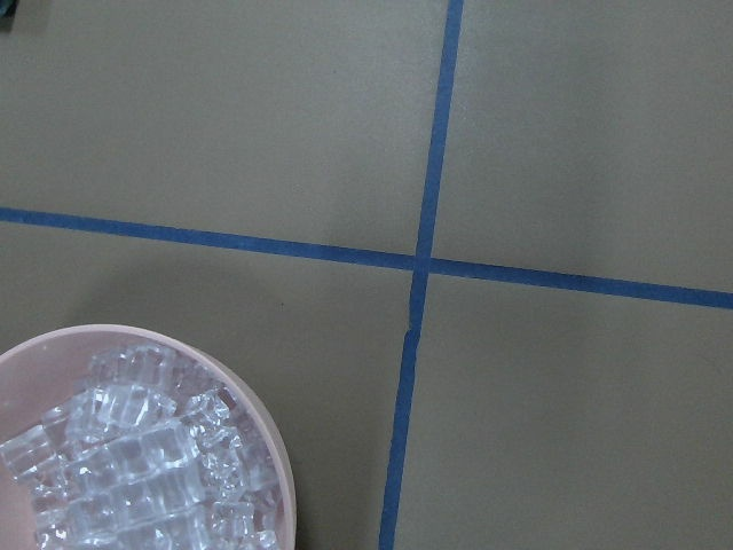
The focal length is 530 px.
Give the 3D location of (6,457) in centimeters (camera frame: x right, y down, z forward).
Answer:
(-21.4, 10.9, 31.1)

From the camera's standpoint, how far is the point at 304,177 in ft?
1.198

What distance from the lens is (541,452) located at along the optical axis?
0.334 meters

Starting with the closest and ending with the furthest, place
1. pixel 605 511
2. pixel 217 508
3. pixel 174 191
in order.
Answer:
pixel 217 508
pixel 605 511
pixel 174 191

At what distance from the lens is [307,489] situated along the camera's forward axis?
13.62 inches

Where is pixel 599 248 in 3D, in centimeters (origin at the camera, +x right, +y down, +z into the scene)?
(14.9, -1.6, 34.1)

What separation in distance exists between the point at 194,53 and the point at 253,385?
241 mm

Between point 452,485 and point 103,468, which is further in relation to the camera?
point 452,485

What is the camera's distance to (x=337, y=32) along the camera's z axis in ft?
1.221

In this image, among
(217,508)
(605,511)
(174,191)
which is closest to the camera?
(217,508)

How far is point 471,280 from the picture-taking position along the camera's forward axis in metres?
0.348

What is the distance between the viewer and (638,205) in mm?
341

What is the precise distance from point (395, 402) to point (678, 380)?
0.581 ft

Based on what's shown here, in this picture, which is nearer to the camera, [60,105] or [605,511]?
[605,511]

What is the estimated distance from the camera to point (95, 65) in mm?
389

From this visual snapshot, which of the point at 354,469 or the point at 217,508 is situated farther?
the point at 354,469

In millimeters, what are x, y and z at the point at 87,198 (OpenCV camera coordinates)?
(-202, -54, 381)

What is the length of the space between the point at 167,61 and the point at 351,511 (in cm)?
33.8

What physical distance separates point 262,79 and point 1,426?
27.4 centimetres

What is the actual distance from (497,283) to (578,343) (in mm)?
63

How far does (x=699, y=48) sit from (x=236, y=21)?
1.036ft

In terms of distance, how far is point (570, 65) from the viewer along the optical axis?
353 mm

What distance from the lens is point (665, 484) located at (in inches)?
12.79
